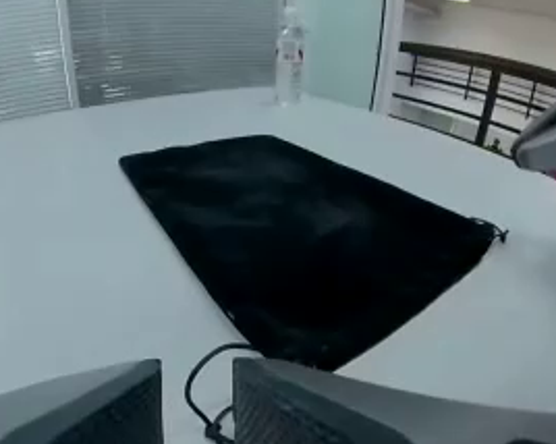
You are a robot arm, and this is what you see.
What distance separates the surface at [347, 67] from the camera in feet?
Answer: 6.8 ft.
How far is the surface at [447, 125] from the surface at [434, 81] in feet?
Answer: 1.3 ft.
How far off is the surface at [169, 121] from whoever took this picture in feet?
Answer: 1.8 ft.
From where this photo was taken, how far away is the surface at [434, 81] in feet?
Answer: 8.6 ft.
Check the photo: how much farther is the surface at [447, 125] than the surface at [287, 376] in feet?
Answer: 8.2 ft.
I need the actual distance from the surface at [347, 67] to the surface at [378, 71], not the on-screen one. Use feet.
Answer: 0.8 ft.
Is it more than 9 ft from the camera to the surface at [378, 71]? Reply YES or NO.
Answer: NO.
